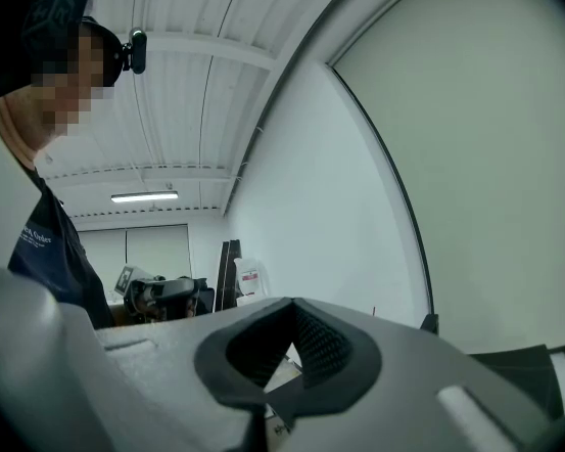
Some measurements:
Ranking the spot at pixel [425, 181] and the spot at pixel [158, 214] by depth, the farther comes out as the spot at pixel [158, 214].
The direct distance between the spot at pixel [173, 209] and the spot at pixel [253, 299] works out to three hundred thirty-five centimetres.
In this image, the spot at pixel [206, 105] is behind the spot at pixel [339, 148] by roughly fifty-nine centimetres.
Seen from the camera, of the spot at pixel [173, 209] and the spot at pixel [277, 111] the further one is the spot at pixel [173, 209].
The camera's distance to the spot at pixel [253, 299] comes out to one hundred seventy centimetres.
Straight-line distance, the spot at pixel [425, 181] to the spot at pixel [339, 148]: forty-five centimetres.
